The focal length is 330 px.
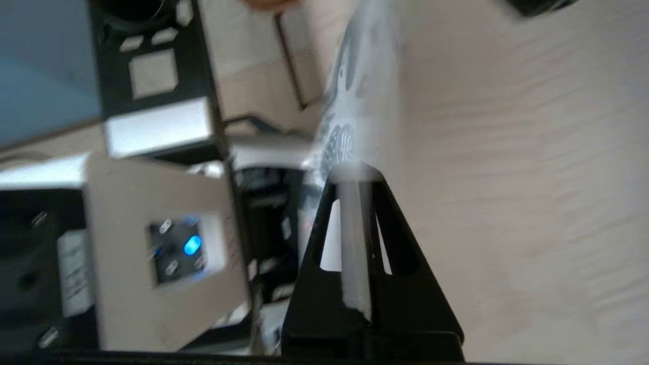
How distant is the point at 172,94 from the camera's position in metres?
0.441

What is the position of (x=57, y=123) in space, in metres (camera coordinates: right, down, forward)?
(-0.957, -0.203, 1.156)

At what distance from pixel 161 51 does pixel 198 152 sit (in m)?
0.157

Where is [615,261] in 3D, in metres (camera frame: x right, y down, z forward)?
(0.182, 0.051, 0.203)

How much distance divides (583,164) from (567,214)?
0.036 metres

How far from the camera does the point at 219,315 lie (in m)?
0.332

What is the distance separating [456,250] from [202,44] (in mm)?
422

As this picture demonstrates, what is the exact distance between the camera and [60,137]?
1.241m

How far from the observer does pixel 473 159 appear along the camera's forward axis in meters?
0.231

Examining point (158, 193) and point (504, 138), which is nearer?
point (504, 138)

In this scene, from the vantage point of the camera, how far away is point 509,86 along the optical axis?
233 millimetres

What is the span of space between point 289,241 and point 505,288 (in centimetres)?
65.8

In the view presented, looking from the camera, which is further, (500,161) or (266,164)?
(266,164)

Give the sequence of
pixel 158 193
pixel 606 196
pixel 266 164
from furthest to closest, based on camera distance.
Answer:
pixel 266 164
pixel 158 193
pixel 606 196

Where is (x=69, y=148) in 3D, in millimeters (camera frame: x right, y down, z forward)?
(-975, -121, 1236)

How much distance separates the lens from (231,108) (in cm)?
115.5

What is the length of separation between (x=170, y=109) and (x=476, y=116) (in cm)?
37.8

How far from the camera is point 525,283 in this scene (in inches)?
8.23

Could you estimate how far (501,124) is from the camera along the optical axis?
0.231 meters

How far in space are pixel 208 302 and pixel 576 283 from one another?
297mm

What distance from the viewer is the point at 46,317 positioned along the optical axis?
16.2cm

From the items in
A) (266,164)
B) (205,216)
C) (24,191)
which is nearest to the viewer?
(24,191)

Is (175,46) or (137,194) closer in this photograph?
(137,194)
